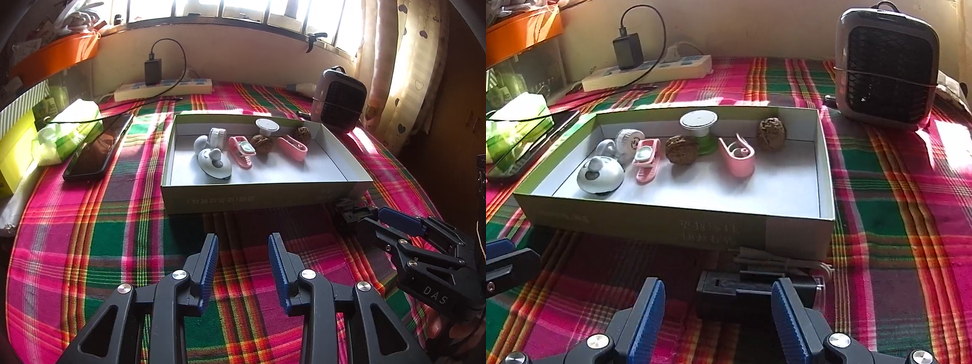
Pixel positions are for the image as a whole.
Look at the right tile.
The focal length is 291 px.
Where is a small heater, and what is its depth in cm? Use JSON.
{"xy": [888, 71], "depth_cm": 23.2}
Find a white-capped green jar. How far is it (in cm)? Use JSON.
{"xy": [700, 127], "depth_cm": 24.3}
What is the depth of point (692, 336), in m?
0.14
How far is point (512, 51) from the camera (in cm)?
38.9
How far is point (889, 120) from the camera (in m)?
0.26
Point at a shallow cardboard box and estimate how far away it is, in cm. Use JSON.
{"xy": [680, 226], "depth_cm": 17.2}
